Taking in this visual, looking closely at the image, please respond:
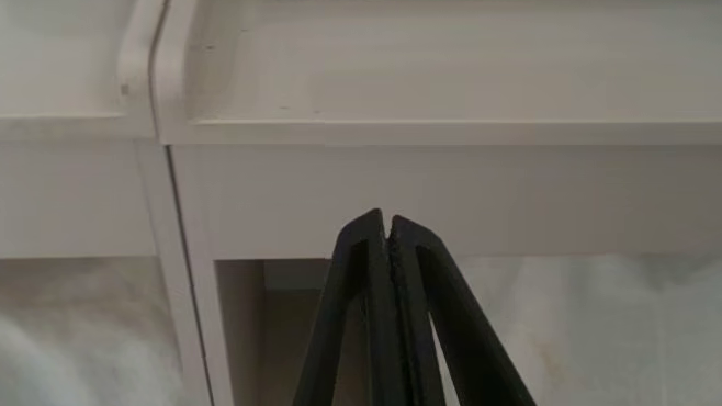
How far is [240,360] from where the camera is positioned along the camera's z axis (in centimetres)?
56.9

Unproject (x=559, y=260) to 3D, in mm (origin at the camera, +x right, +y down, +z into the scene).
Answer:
(160, 47, 588)

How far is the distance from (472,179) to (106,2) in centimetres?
25.0

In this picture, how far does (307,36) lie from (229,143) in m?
0.094

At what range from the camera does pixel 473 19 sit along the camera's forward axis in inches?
17.64

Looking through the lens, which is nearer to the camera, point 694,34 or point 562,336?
point 694,34

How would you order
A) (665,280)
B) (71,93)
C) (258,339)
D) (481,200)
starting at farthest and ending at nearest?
(258,339), (665,280), (481,200), (71,93)

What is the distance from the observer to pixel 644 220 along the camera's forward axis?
0.427 metres

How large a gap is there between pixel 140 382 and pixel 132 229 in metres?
0.295

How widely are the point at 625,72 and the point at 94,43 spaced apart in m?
0.297

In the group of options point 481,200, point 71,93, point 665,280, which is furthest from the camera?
point 665,280

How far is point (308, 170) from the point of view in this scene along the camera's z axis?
383 mm

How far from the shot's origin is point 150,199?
39.5 centimetres

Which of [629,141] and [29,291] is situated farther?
[29,291]

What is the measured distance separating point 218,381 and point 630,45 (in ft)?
1.142

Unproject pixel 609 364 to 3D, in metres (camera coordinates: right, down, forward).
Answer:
(0.227, 0.149, 0.656)

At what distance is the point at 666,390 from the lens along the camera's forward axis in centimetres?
66.7

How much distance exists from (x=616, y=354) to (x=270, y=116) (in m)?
0.439

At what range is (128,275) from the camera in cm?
65.2

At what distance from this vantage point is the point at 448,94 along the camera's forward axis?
38.4cm

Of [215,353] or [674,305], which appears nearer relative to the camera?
[215,353]

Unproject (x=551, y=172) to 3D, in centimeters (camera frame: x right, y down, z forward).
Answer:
(10.2, -1.6, 39.6)

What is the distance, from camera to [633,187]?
1.339ft
